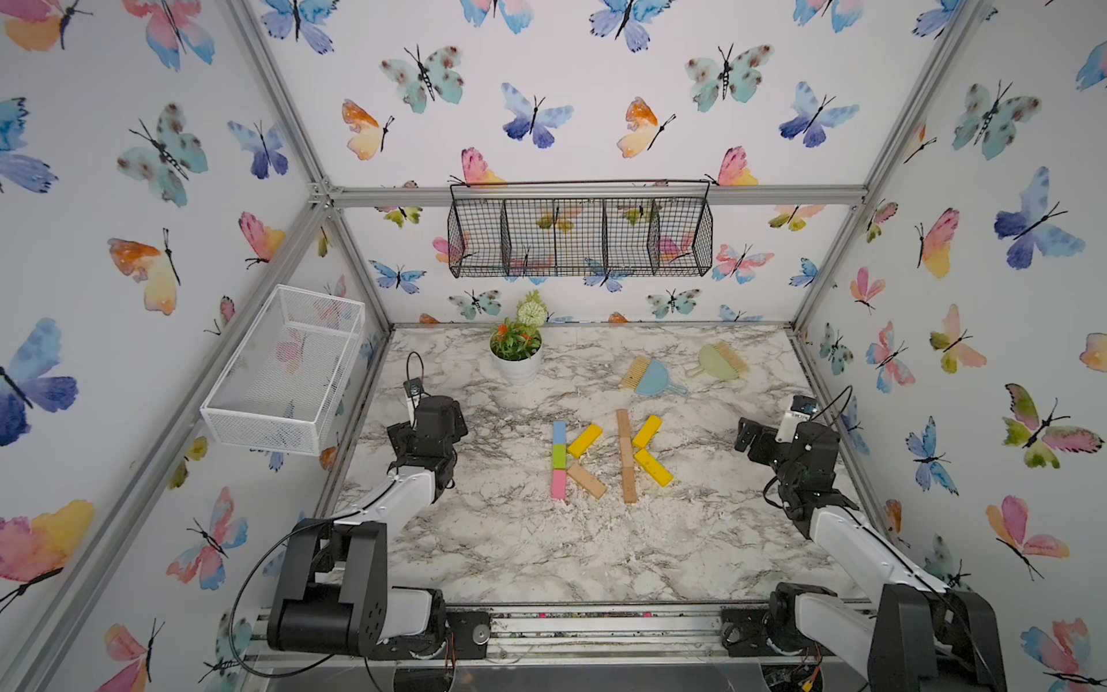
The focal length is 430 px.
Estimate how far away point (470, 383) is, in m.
1.099
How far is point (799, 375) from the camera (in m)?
1.135
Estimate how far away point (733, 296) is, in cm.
118.5
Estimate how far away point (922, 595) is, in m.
0.448
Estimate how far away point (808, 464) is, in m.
0.665
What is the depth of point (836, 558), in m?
0.566
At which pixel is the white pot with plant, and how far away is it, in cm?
(516, 343), 97.5 cm
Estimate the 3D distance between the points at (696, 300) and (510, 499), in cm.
73.4
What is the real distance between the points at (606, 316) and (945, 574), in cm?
91.4
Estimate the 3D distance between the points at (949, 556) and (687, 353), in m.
0.654
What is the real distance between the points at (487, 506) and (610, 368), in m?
0.462
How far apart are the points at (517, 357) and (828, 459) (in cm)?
61.8
